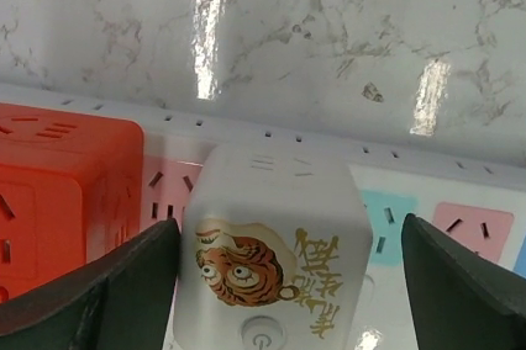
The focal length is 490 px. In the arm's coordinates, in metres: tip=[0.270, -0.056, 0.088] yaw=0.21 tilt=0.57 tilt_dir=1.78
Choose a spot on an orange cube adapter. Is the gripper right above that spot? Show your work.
Orange cube adapter: pixel (14, 195)
Where the gripper would land: (289, 229)
Error right in the image ≈ -0.075 m
Error up in the image ≈ 0.016 m
Image right, in the arm's axes = (cos(yaw), sin(yaw)) = (cos(0.21), sin(0.21)) = (0.978, 0.208)
Image up, in the arm's axes = (-sin(yaw), cos(yaw)) = (-0.208, 0.978)
Move = error right × image right + error up × image up = -0.075 × (0.978, 0.208) + 0.016 × (-0.208, 0.978) = (-0.077, 0.000) m
Target = tip + move = (0.270, -0.056) + (-0.077, 0.000) = (0.193, -0.056) m
Length of the move = √((-0.077)² + 0.000²) = 0.077 m
Lined up (within 0.02 m)? 0.077 ≥ 0.02, so no
